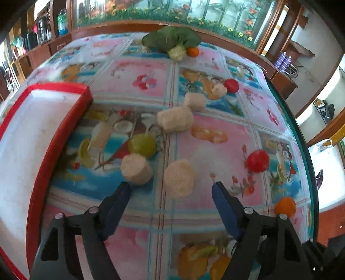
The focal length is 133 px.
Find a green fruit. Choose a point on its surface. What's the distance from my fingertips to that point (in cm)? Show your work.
Where the fingertips would meet: at (170, 182), depth ~ 13.1 cm
Green fruit: at (142, 144), depth ~ 12.3 cm
Ahead = object depth - fingertip depth = 12.3 - 13.1 = -0.8 cm
Right of the fingertips ~ -2.6 cm
Down from the fingertips ~ -3.8 cm
Straight-line distance = sqrt(ahead**2 + right**2 + down**2) = sqrt((-0.8)**2 + (-2.6)**2 + (-3.8)**2) = 4.7 cm
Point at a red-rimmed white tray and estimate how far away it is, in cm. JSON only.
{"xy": [71, 120], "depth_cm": 11.7}
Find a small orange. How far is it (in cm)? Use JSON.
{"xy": [192, 52], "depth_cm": 27.4}
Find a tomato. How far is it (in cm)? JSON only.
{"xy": [257, 161], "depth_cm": 13.8}
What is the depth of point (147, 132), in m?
0.152
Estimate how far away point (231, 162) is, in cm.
15.4
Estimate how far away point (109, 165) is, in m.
0.125
